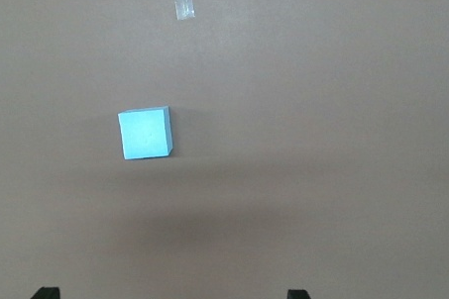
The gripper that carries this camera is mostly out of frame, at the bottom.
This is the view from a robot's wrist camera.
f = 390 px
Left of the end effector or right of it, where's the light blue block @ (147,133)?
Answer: Confirmed: left.
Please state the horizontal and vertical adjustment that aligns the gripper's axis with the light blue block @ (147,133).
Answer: The gripper should go 2.3 in left and 2.2 in up.
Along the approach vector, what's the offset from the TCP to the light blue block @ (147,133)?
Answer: About 13.5 in.
